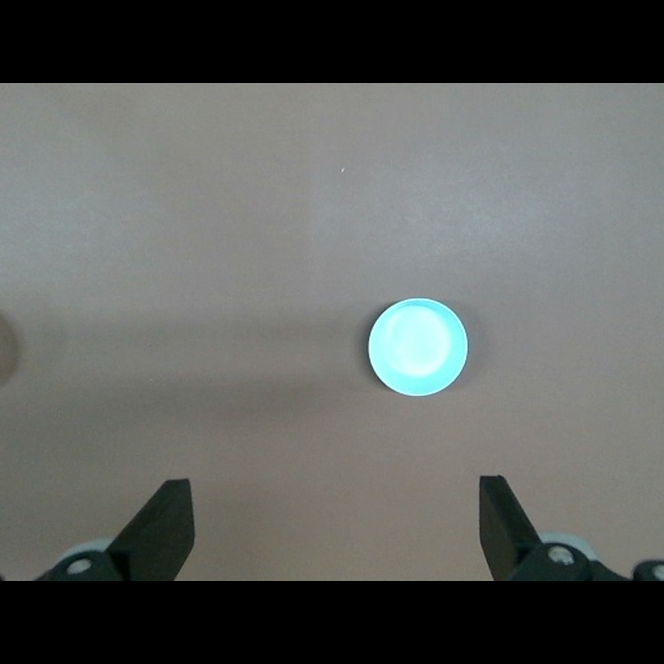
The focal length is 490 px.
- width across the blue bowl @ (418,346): 0.122 m
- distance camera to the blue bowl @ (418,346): 0.615 m
